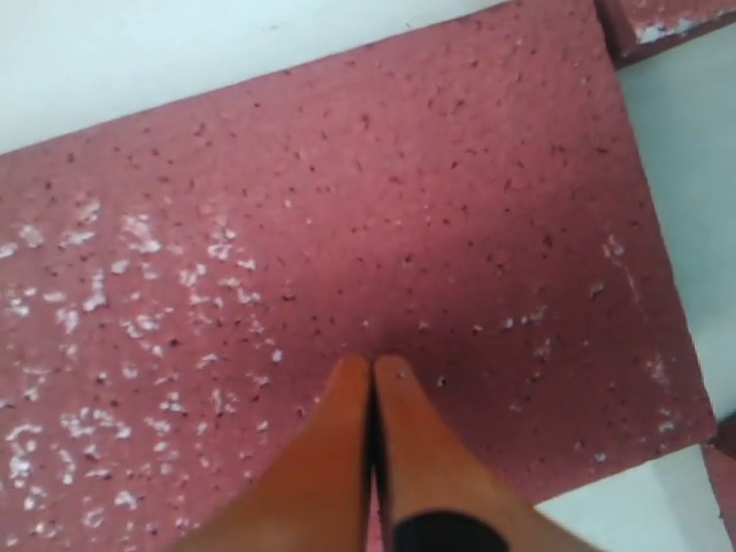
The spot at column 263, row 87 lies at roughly 5.2 in from the camera.
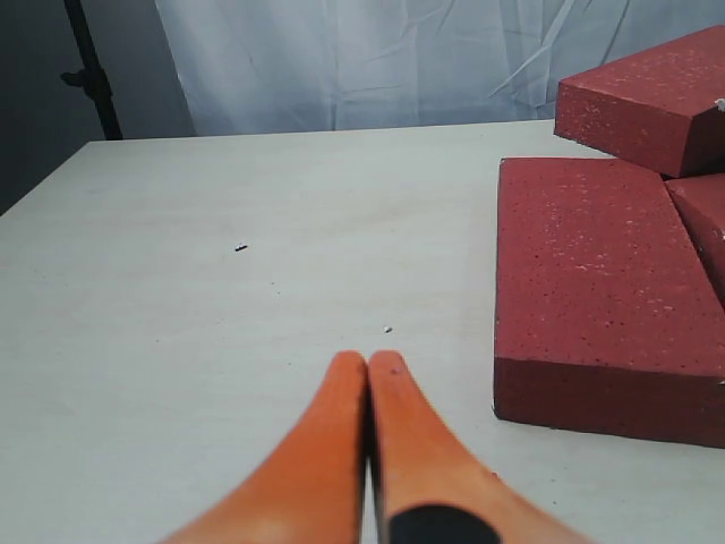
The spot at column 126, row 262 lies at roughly 18.9 in from the camera.
